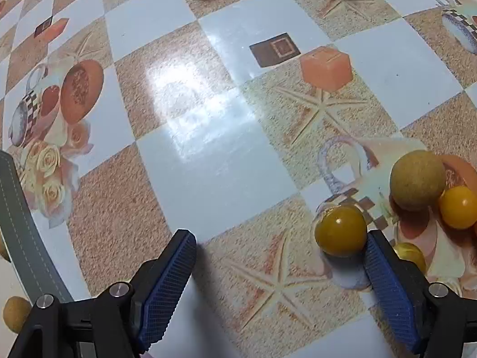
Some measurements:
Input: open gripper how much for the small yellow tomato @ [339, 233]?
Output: Something like 2.2cm.
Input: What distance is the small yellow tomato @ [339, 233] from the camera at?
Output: Maybe 10.7cm.
